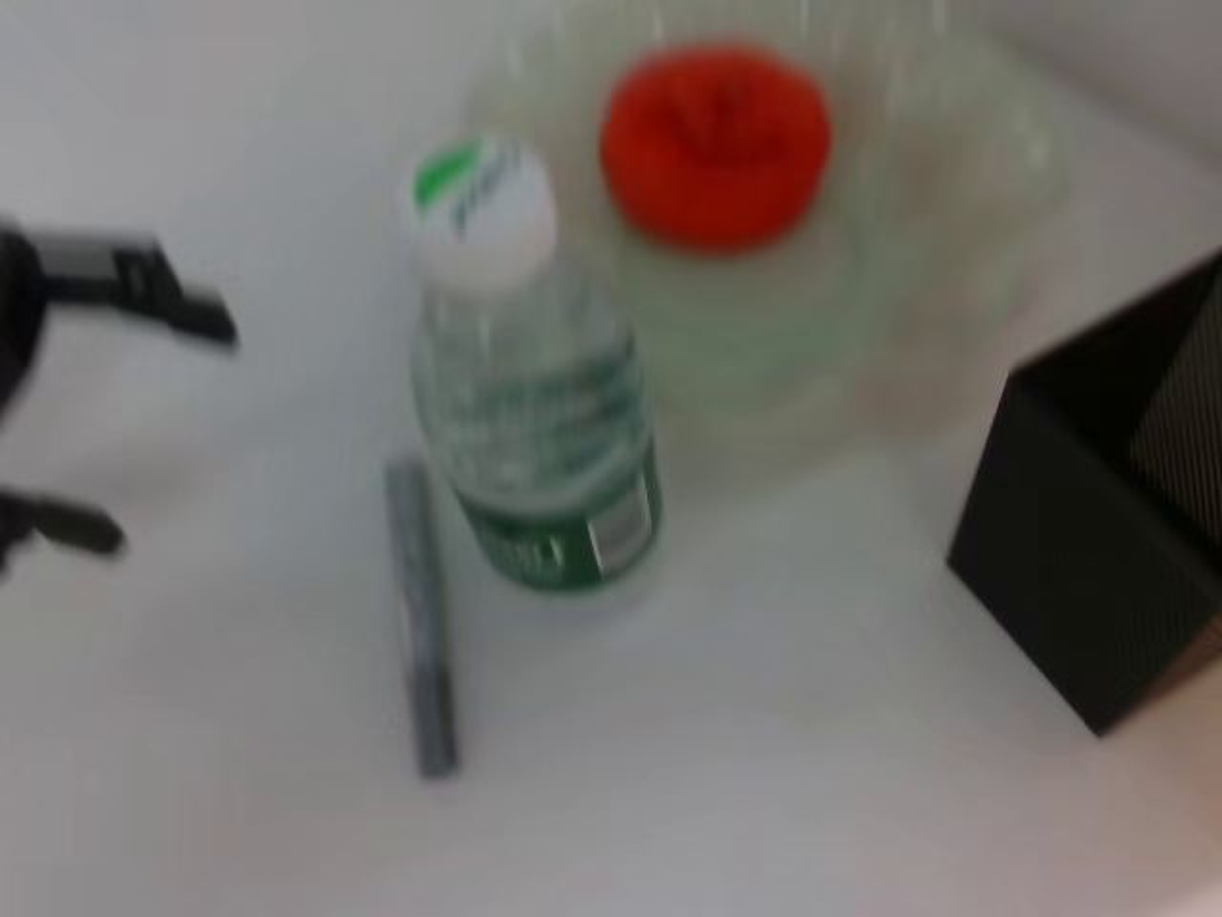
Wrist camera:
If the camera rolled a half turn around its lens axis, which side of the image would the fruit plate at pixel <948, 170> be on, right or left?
left
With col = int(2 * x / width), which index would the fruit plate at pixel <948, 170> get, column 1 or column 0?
column 1
